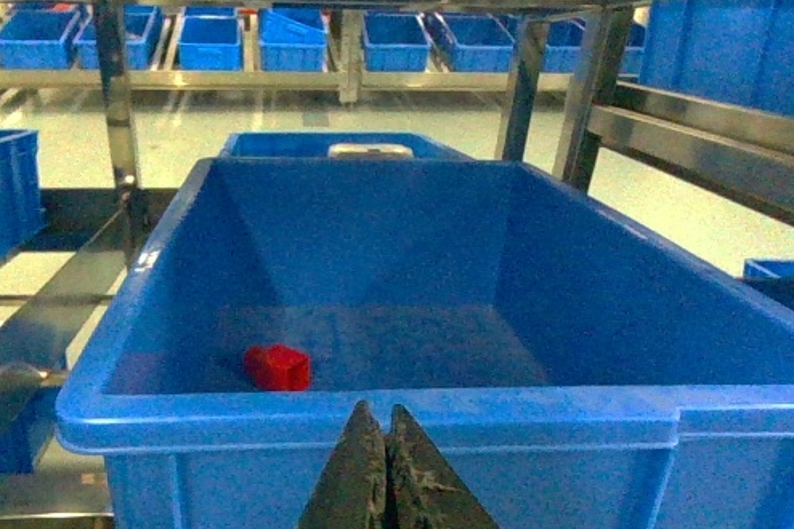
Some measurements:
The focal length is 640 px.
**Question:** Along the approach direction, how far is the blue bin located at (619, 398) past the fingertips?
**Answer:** Approx. 115 millimetres.

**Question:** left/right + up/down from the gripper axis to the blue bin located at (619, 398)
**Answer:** 106 millimetres to the right, 94 millimetres down.

